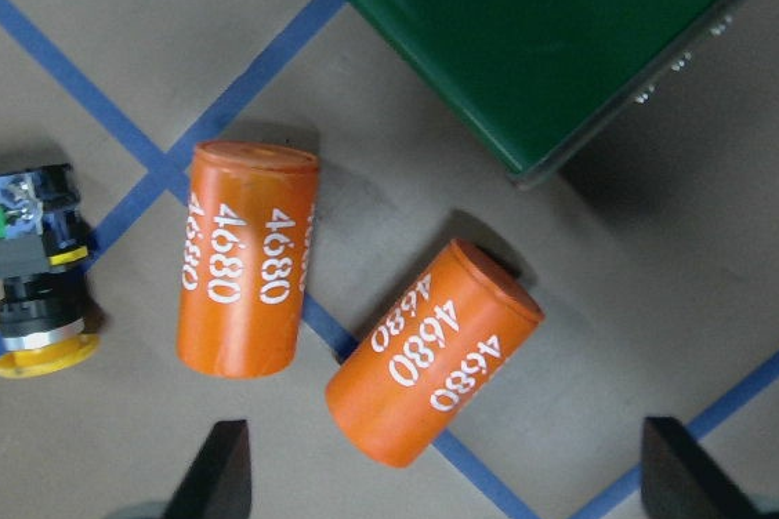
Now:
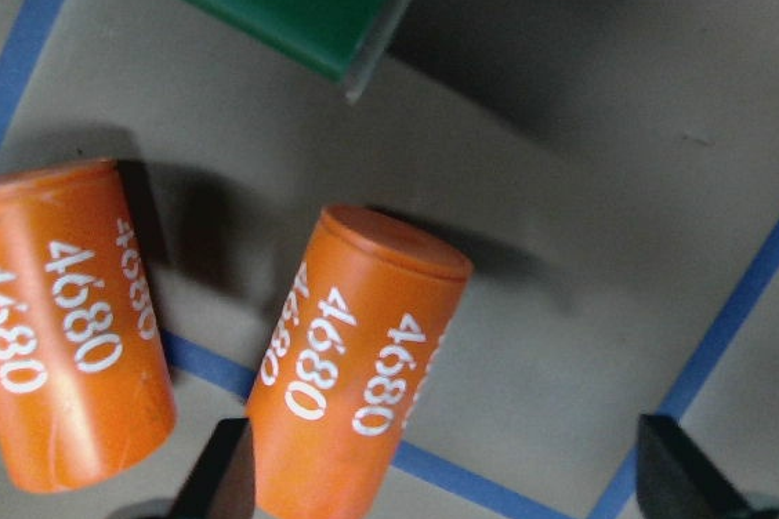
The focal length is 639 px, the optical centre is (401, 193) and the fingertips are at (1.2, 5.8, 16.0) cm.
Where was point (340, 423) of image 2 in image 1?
[422, 394]
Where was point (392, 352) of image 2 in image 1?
[475, 357]
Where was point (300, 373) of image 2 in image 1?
[405, 350]
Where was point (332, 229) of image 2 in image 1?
[457, 257]
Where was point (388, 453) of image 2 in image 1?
[441, 427]
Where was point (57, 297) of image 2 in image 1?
[265, 246]
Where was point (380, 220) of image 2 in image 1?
[486, 259]
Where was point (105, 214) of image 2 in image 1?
[308, 198]
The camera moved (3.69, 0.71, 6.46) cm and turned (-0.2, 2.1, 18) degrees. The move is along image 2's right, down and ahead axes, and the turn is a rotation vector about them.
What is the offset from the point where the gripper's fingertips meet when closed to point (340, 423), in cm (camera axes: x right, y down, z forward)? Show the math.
In image 1: (422, 394)
Lens distortion: small
Corrected for the turn = (422, 394) rotated by (0.2, -2.1, -18) degrees = (459, 379)
Shift in x = 459 − 340 = 119 px
Pixels from centre = 459 − 401 = 58 px
Depth = (focal length × move right − pixels from centre × move ahead) ÷ shift = (639 × 3.69 − 58 × 6.46) ÷ 119 = (2357.91 − 374.68) ÷ 119 = 1983.23 ÷ 119 = 16.7 cm
Right of the camera = (x − centre x) × depth ÷ focal length = (340 − 401) × 16.7 ÷ 639 = -1.6 cm
Down from the camera = (y − centre y) × depth ÷ focal length = (423 − 193) × 16.7 ÷ 639 = 6.0 cm
From the fingertips = (right, down, depth) − fingertips = (-1.6, 6.0, 16.7) − (1.2, 5.8, 16.0) = (-2.8, 0.2, 0.7) cm
Between the fingers? maybe
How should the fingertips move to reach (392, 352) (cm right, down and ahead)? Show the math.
In image 1: (475, 357)
Lens distortion: small
Corrected for the turn = (475, 357) rotated by (0.2, -2.1, -18) degrees = (498, 327)
Shift in x = 498 − 392 = 106 px
Pixels from centre = 498 − 401 = 97 px
Depth = (focal length × move right − pixels from centre × move ahead) ÷ shift = (639 × 3.69 − 97 × 6.46) ÷ 106 = (2357.91 − 626.62) ÷ 106 = 1731.29 ÷ 106 = 16.3 cm
Right of the camera = (x − centre x) × depth ÷ focal length = (392 − 401) × 16.3 ÷ 639 = -0.2 cm
Down from the camera = (y − centre y) × depth ÷ focal length = (352 − 193) × 16.3 ÷ 639 = 4.1 cm
From the fingertips = (right, down, depth) − fingertips = (-0.2, 4.1, 16.3) − (1.2, 5.8, 16.0) = (-1.4, -1.7, 0.3) cm
Between the fingers? maybe
